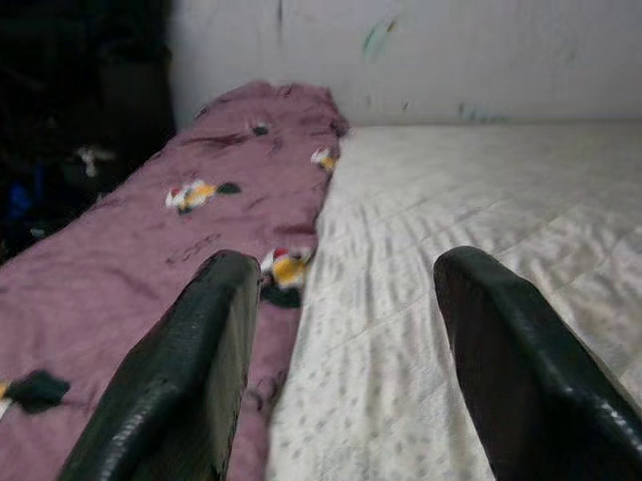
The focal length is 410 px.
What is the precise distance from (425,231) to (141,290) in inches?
15.84

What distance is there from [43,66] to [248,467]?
1105 mm

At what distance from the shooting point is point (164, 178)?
858 millimetres

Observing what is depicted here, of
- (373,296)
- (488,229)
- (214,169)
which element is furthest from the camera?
(214,169)

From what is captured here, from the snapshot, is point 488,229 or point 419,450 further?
point 488,229

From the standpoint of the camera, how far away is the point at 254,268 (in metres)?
0.096

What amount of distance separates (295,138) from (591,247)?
0.716 meters

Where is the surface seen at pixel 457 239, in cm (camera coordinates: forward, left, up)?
(59.2, -20.0, -0.5)

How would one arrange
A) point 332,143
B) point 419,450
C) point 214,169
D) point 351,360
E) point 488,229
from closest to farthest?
point 419,450 < point 351,360 < point 488,229 < point 214,169 < point 332,143

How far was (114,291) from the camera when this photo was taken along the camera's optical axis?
18.55 inches

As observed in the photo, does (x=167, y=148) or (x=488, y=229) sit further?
(x=167, y=148)

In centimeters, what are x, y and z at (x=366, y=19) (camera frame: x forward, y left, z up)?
(123.3, -14.1, 65.8)

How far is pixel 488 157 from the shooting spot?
0.963 meters

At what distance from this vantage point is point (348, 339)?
0.410 meters

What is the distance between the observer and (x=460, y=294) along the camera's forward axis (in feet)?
0.291

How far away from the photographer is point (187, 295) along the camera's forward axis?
0.241 feet

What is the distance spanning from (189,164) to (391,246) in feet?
1.798

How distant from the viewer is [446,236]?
604 millimetres

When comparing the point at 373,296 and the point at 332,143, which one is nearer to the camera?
the point at 373,296

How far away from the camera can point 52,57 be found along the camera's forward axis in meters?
0.979

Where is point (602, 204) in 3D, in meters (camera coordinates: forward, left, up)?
(0.687, -0.477, 0.054)

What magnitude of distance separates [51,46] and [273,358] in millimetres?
1011

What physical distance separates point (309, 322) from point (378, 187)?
43.6 centimetres
